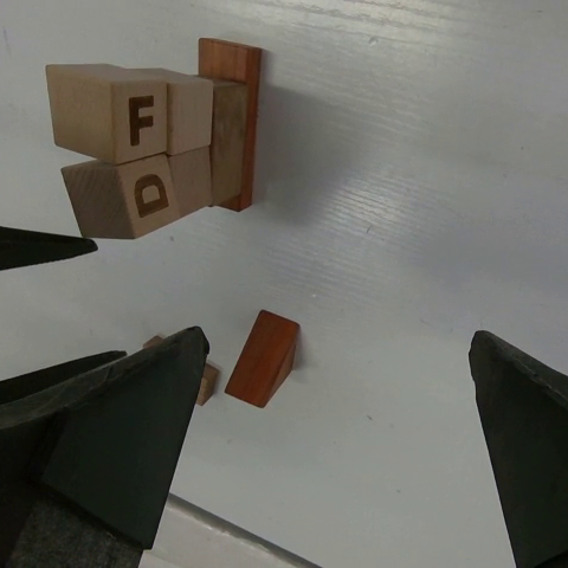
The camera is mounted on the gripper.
<question>Nudging the lighter tan cube at 189,94 sideways with fingers on its left side in the camera's view: away from the gripper or toward the gripper?</question>
<answer>Toward the gripper.</answer>
<question>Suppose the tan wooden block at 108,107 slid a tiny bit left within the picture. Would its on-screen distance from the reddish-brown block at 265,361 grow?</question>
<answer>Yes.</answer>
<question>Which piece, right or left, would the reddish-brown block at 265,361 land in if the picture were sliced top to bottom at a point between the tan wooden block at 108,107 and the reddish-brown block at 265,361?</question>
<answer>Right.</answer>
<question>Would the test x > width / 2 evaluate to true for the lighter tan cube at 189,94?</question>
<answer>No.</answer>
<question>Suppose a laser rangefinder on the camera measures both. Which reflection returns sooner, the lighter tan cube at 189,94 or the reddish-brown block at 265,361?</question>
<answer>The lighter tan cube.</answer>
